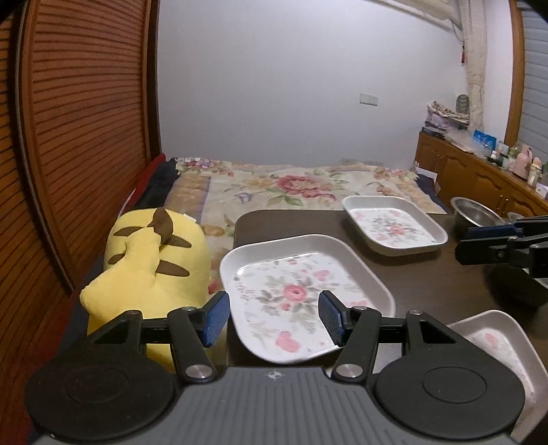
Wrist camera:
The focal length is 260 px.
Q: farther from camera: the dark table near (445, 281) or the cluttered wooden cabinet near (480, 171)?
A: the cluttered wooden cabinet
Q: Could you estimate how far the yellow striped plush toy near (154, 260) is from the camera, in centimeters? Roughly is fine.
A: 38 centimeters
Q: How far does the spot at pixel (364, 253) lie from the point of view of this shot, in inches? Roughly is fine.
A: 13 inches
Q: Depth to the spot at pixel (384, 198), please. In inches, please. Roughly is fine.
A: 17 inches
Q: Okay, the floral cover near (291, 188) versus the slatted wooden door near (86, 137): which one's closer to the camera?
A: the slatted wooden door
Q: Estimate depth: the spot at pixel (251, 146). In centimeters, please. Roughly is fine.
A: 204 centimeters
